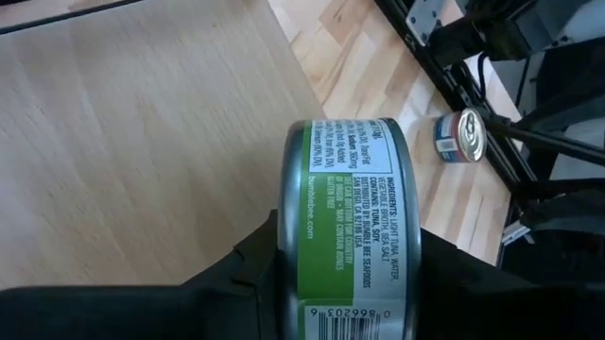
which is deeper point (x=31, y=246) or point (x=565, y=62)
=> point (x=565, y=62)
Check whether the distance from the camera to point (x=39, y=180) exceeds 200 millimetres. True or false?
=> false
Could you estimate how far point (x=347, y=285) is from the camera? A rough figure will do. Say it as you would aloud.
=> seventy-one millimetres
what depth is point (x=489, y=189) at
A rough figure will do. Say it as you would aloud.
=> five hundred eighty-three millimetres
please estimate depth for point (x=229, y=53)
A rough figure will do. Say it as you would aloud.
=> one hundred thirty-nine millimetres
